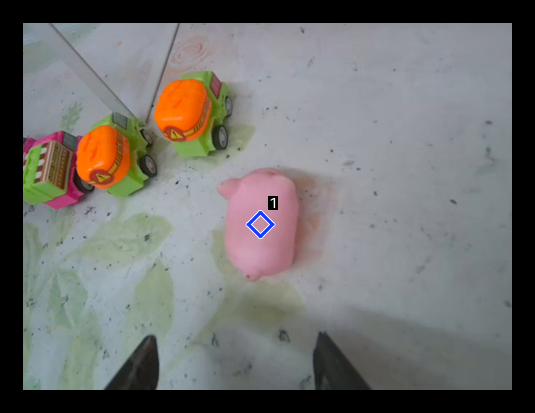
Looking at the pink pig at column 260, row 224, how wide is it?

3.1 centimetres.

